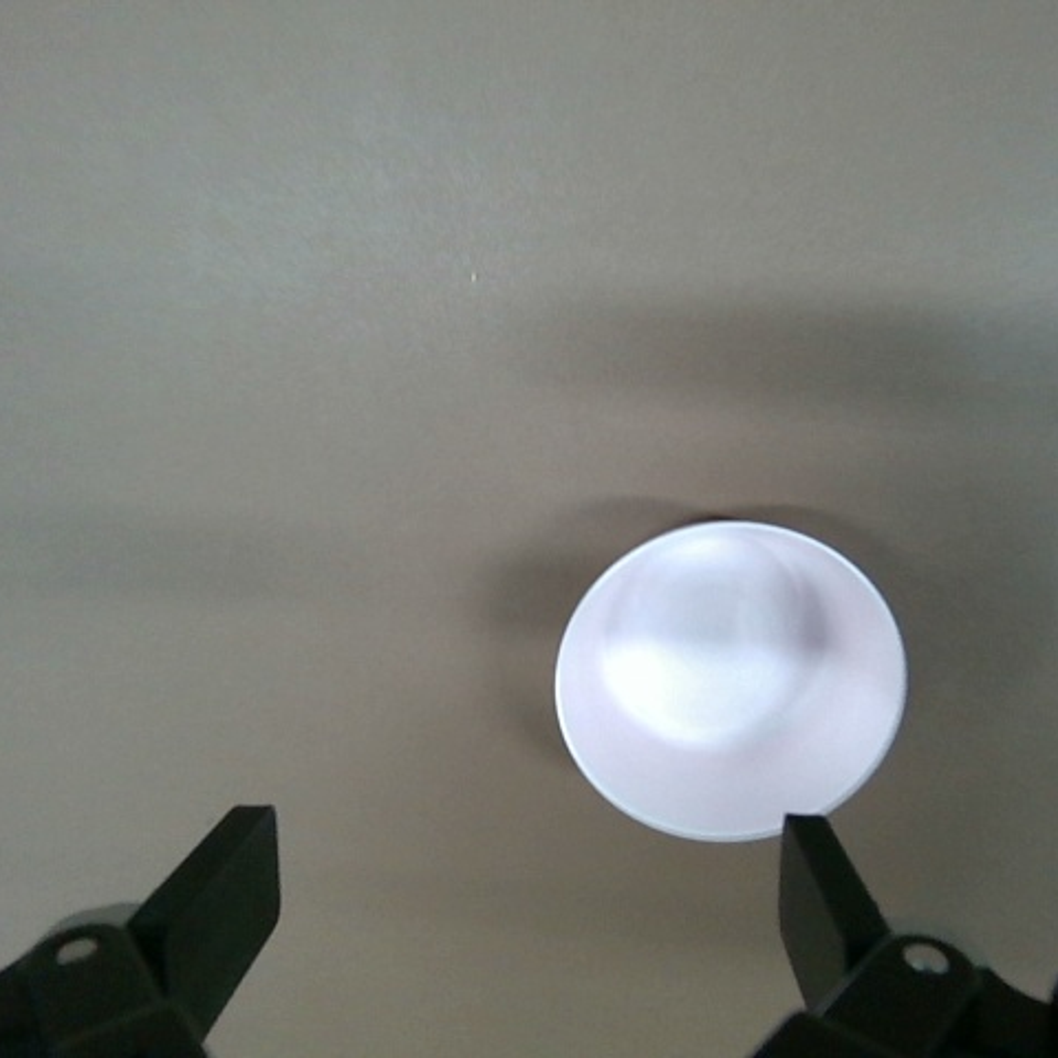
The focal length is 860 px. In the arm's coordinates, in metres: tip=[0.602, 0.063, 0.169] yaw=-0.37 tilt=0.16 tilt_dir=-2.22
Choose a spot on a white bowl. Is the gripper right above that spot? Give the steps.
White bowl: at (732, 662)
Spot straight below the gripper: (571, 623)
Gap right in the picture ≈ 0.060 m
Gap up in the picture ≈ -0.024 m
Picture right, in the arm's axes = (cos(yaw), sin(yaw)) = (cos(-0.37), sin(-0.37)) = (0.932, -0.362)
Picture up, in the arm's axes = (-sin(yaw), cos(yaw)) = (0.362, 0.932)
Move = gap right × picture right + gap up × picture up = 0.060 × (0.932, -0.362) + (-0.024) × (0.362, 0.932) = (0.047, -0.044) m
Goal = tip + move = (0.602, 0.063) + (0.047, -0.044) = (0.649, 0.019) m
Length of the move = √(0.047² + (-0.044)²) = 0.064 m
Lined up (within 0.02 m)? 0.064 ≥ 0.02, so no
